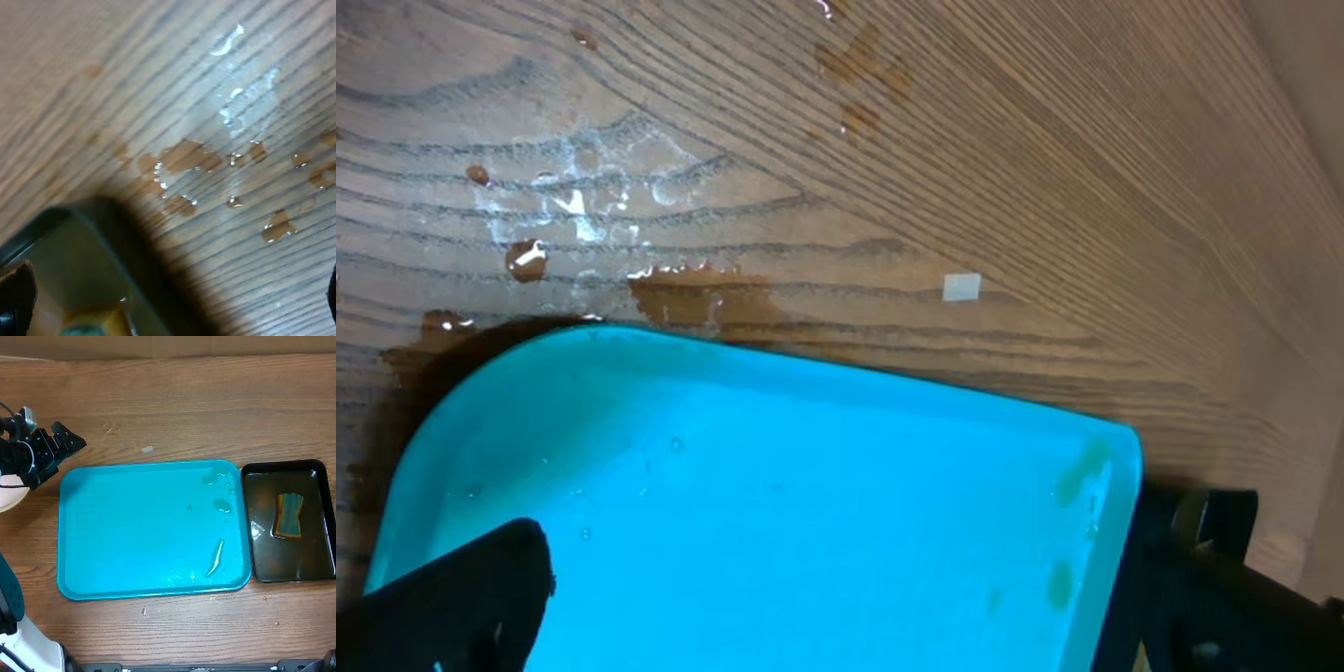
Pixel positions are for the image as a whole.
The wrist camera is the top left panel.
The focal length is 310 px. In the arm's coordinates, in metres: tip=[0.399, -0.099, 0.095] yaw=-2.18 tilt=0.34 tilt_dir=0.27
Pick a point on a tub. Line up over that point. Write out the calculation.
Tub: at (75, 256)
Where the gripper would land: (224, 188)
Error right in the picture ≈ -0.110 m
Error up in the picture ≈ -0.063 m
Picture right, in the arm's axes = (cos(yaw), sin(yaw)) = (cos(-2.18), sin(-2.18)) = (-0.572, -0.820)
Picture up, in the arm's axes = (-sin(yaw), cos(yaw)) = (0.820, -0.572)
Move = error right · picture right + error up · picture up = -0.110 · (-0.572, -0.820) + (-0.063) · (0.820, -0.572) = (0.011, 0.126) m
New position = tip + move = (0.399, -0.099) + (0.011, 0.126) = (0.410, 0.027) m
Distance to move = √(0.011² + 0.126²) = 0.126 m
Lined up already (within 0.02 m)? 0.126 ≥ 0.02, so no
